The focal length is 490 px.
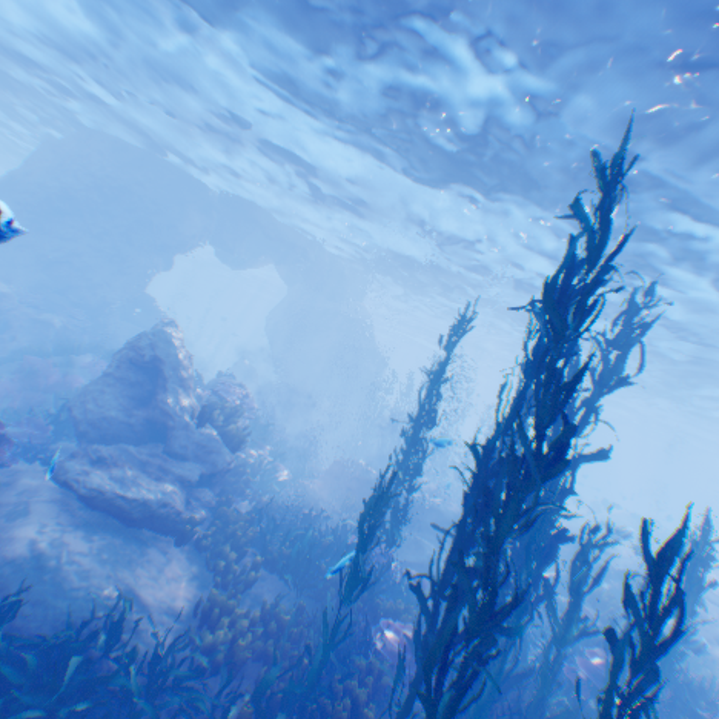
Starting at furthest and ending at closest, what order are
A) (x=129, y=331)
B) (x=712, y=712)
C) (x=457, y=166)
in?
(x=129, y=331)
(x=457, y=166)
(x=712, y=712)

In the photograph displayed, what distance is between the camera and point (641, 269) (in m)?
18.4

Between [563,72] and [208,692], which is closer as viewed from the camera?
[208,692]

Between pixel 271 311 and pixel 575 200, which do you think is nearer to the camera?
pixel 575 200

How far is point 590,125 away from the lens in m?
11.4

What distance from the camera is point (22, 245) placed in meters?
24.9

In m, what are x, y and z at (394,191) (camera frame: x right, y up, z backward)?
(1.40, 6.91, -19.56)

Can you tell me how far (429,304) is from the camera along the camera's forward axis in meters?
40.1

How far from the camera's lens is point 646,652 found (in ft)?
16.8

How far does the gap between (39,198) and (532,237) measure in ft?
79.3

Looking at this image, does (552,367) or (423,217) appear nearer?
(552,367)

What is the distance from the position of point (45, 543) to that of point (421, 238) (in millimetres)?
20095

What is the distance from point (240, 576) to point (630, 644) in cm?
723

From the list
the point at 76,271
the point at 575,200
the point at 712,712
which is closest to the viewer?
the point at 575,200

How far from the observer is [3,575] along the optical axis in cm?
773

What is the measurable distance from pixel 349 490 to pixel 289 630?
30.3ft

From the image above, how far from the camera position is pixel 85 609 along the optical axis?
7.84 meters

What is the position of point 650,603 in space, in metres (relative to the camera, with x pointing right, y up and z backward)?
(2.92, -2.42, -5.21)

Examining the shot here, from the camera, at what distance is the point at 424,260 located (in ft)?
91.2

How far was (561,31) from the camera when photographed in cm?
903

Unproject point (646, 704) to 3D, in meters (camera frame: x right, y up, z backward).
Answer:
(2.89, -3.45, -5.32)

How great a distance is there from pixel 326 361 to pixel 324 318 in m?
3.20

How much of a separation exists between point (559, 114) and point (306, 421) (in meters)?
26.3
